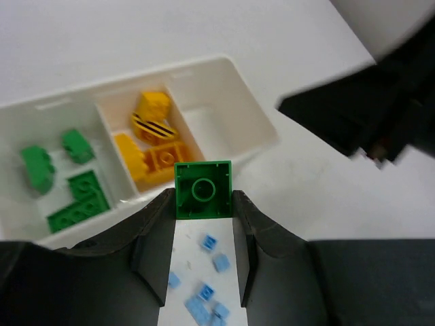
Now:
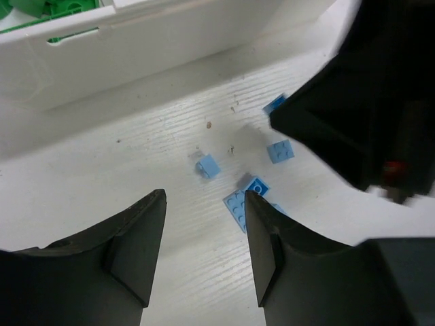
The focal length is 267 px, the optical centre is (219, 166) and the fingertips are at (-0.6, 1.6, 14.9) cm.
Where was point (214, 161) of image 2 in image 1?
[176, 276]
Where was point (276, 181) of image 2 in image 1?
[221, 285]
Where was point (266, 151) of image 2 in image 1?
[213, 264]
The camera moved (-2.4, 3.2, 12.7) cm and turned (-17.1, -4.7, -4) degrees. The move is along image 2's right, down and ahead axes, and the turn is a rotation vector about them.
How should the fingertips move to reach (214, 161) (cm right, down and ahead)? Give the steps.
In image 1: (176, 276)
Lens distortion: small
Without the rotation = (176, 276) rotated by (17.1, 4.7, 4) degrees = (196, 188)
Shift in y = 188 − 161 = 27 px
Pixels from centre = 188 − 166 = 22 px
Depth = (focal length × move down − pixels from centre × move ahead) / shift = (267 × 3.2 − 22 × 12.7) / 27 = (854.4 − 279.4) / 27 = 575 / 27 = 21.3 cm
Right of the camera = (x − centre x) × depth / focal length = (214 − 219) × 21.3 / 267 = -0.4 cm
Down from the camera = (y − centre y) × depth / focal length = (161 − 166) × 21.3 / 267 = -0.4 cm
From the fingertips = (right, down, depth) − fingertips = (-0.4, -0.4, 21.3) − (-0.6, 1.6, 14.9) = (0.2, -2.0, 6.4) cm
Between the fingers? no
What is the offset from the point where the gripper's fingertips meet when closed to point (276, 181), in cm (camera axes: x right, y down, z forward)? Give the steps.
In image 1: (221, 285)
Lens distortion: small
Without the rotation = (221, 285) rotated by (17.1, 4.7, 4) degrees = (237, 199)
Shift in x = 237 − 276 = -39 px
Pixels from centre = 237 − 219 = 18 px
Depth = (focal length × move right − pixels from centre × move ahead) / shift = (267 × (-2.4) − 18 × 12.7) / (-39) = (-640.8 − 228.6) / (-39) = -869.4 / (-39) = 22.3 cm
Right of the camera = (x − centre x) × depth / focal length = (276 − 219) × 22.3 / 267 = 4.8 cm
Down from the camera = (y − centre y) × depth / focal length = (181 − 166) × 22.3 / 267 = 1.3 cm
From the fingertips = (right, down, depth) − fingertips = (4.8, 1.3, 22.3) − (-0.6, 1.6, 14.9) = (5.4, -0.3, 7.4) cm
Between the fingers? no
